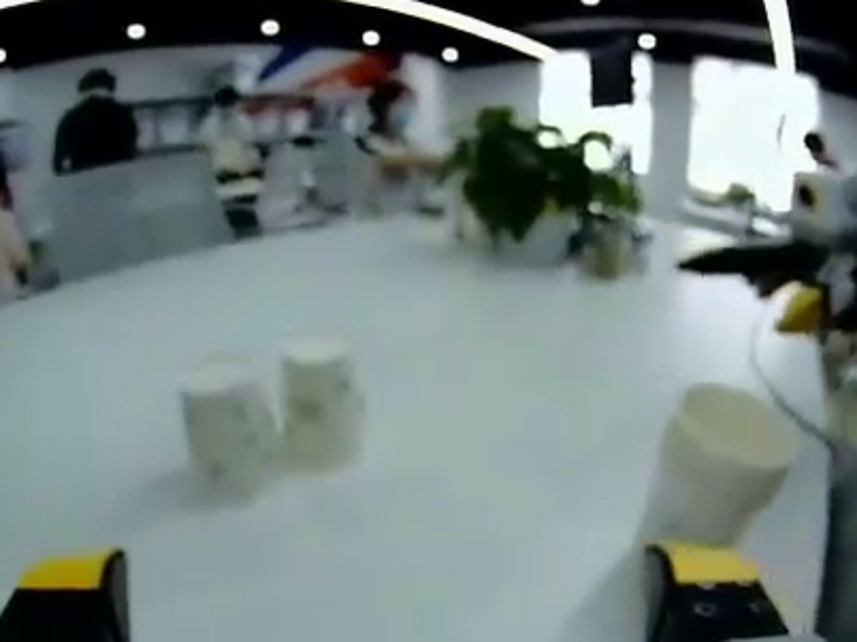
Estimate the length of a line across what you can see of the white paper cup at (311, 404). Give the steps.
True size ≈ 5.6 cm
Endpoints: (282, 404), (363, 404)
Apparent size = 363 - 282 = 81 px
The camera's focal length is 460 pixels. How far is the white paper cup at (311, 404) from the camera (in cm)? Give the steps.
Depth = focal length × true size / apparent size = 460 × 5.6 / 81 = 31.8 cm
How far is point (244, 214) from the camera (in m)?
2.60
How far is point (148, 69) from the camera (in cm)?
375.9
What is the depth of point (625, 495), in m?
0.27
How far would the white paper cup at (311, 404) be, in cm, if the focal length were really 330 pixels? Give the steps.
Depth = focal length × true size / apparent size = 330 × 5.6 / 81 = 22.8 cm
